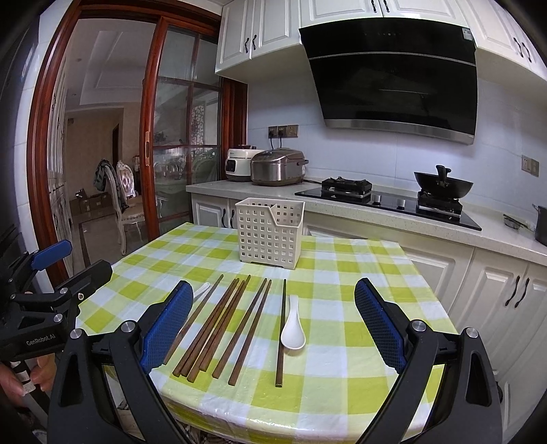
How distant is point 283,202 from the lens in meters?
0.523

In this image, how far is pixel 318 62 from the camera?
857 millimetres

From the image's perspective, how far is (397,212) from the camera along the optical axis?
26.04 inches

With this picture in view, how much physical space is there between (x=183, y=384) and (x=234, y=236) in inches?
20.64

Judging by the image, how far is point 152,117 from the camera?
1036 millimetres

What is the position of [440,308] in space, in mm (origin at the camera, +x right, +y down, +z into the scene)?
(337, 169, 307)

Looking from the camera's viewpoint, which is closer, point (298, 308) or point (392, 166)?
point (298, 308)

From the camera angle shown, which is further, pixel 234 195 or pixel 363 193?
pixel 234 195

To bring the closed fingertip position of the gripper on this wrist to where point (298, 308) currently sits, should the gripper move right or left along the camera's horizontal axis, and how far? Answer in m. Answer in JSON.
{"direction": "right", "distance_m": 0.039}

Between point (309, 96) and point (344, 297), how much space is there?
1336mm

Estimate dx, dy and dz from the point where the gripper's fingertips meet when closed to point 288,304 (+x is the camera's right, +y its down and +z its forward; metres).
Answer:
(0.024, 0.107, 0.240)

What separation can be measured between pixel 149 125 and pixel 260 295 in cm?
124.9

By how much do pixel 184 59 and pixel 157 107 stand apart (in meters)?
0.455

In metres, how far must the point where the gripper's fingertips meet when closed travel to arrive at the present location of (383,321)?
0.070

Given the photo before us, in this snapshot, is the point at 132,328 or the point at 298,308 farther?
the point at 298,308

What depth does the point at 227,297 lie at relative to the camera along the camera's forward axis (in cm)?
37.6

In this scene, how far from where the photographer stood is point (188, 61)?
1.124m

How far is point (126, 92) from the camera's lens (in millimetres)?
3094

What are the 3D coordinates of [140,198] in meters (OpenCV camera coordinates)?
(-1.893, -0.384, 2.521)

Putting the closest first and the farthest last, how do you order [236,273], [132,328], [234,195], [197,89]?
[132,328], [236,273], [234,195], [197,89]

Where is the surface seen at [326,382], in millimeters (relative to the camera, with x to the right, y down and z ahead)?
(65, 198, 207)

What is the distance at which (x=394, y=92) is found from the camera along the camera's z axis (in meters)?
0.770

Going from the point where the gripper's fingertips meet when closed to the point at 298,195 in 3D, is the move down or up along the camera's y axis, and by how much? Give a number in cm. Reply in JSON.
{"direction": "up", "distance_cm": 16.6}

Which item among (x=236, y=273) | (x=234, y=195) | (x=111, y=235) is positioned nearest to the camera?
(x=236, y=273)

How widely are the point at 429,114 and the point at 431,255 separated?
0.727m

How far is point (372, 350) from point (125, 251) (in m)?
2.581

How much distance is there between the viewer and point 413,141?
943mm
